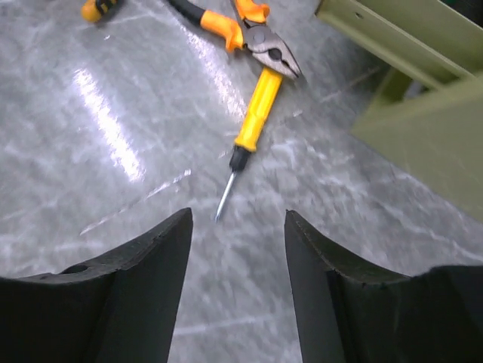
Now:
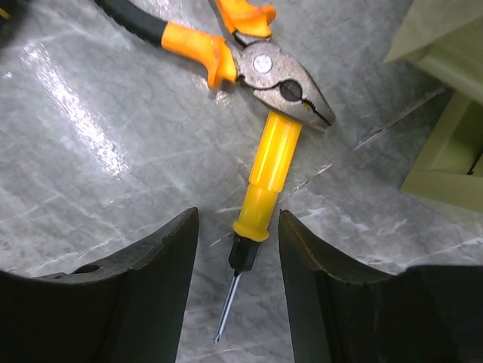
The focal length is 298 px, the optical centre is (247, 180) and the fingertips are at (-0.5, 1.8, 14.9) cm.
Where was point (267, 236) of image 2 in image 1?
[255, 149]
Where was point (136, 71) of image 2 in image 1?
[183, 40]
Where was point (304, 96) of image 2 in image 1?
[283, 58]
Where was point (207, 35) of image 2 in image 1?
[228, 18]
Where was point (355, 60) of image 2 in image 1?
[321, 44]
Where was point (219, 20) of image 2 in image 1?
[236, 12]
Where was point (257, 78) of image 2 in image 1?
[255, 46]
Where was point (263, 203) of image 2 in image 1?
[253, 125]
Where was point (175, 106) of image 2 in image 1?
[204, 64]
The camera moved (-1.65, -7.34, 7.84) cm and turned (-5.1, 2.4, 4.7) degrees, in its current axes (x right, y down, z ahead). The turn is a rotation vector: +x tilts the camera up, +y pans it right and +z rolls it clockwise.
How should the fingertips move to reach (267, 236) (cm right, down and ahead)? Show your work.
Match in image 1: (255, 149)
Lens distortion: small
Without the rotation = (255, 149) rotated by (5.1, -2.4, -4.7) degrees = (239, 122)
Parallax in y = 122 − 236 = -114 px
Pixels from centre = 122 − 180 = -58 px
Depth = (focal length × move down − pixels from centre × move ahead) ÷ parallax = (298 × (-7.34) − (-58) × 7.84) ÷ (-114) = (-2187.32 − (-454.72)) ÷ (-114) = -1732.6 ÷ (-114) = 15.2 cm
Right of the camera = (x − centre x) × depth ÷ focal length = (267 − 247) × 15.2 ÷ 298 = 1.0 cm
Down from the camera = (y − centre y) × depth ÷ focal length = (236 − 180) × 15.2 ÷ 298 = 2.9 cm
From the fingertips = (right, down, depth) − fingertips = (1.0, 2.9, 15.2) − (-0.5, 1.8, 14.9) = (1.5, 1.1, 0.3) cm
Between the fingers? yes
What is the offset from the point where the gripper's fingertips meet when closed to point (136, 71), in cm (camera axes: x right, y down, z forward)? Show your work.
Match in image 1: (183, 40)
Lens distortion: small
Without the rotation = (183, 40) rotated by (5.1, -2.4, -4.7) degrees = (153, 11)
Parallax in y = 11 − 71 = -60 px
Pixels from centre = 11 − 180 = -169 px
Depth = (focal length × move down − pixels from centre × move ahead) ÷ parallax = (298 × (-7.34) − (-169) × 7.84) ÷ (-60) = (-2187.32 − (-1324.96)) ÷ (-60) = -862.36 ÷ (-60) = 14.4 cm
Right of the camera = (x − centre x) × depth ÷ focal length = (136 − 247) × 14.4 ÷ 298 = -5.4 cm
Down from the camera = (y − centre y) × depth ÷ focal length = (71 − 180) × 14.4 ÷ 298 = -5.3 cm
From the fingertips = (right, down, depth) − fingertips = (-5.4, -5.3, 14.4) − (-0.5, 1.8, 14.9) = (-4.9, -7.1, -0.5) cm
Between the fingers? no
